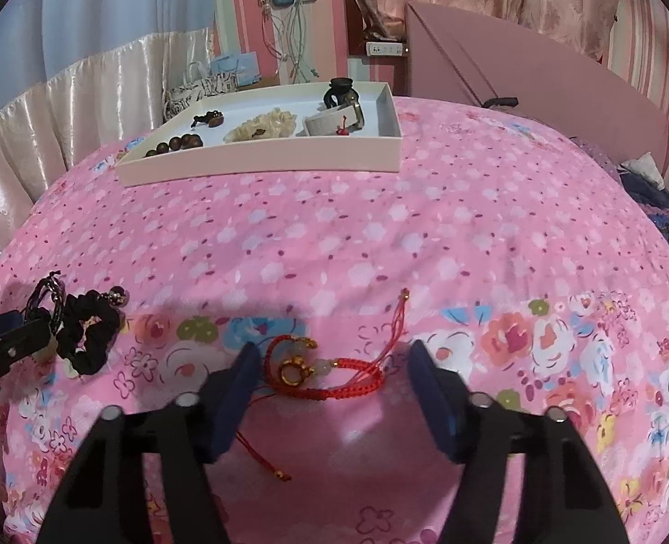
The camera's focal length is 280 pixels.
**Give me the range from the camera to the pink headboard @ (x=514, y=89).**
About 0.814 m.

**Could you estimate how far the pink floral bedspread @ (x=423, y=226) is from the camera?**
About 0.189 m.

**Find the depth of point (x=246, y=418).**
About 0.110 m.

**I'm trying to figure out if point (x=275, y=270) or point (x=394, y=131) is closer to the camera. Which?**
Point (x=275, y=270).

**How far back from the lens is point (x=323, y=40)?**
About 0.860 m.

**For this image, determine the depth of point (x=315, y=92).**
About 0.389 m.

